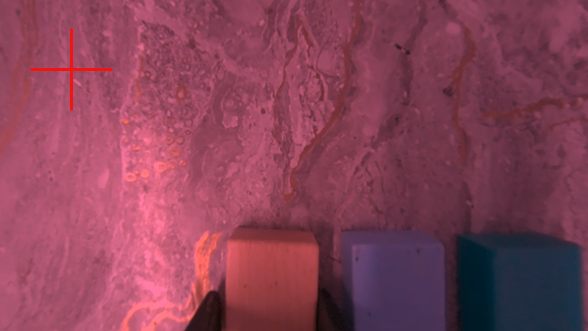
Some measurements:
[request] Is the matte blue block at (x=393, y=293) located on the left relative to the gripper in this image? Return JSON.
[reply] {"estimate": false}
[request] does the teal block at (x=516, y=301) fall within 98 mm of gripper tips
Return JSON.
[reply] {"estimate": true}
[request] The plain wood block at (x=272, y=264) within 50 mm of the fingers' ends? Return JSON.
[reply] {"estimate": true}
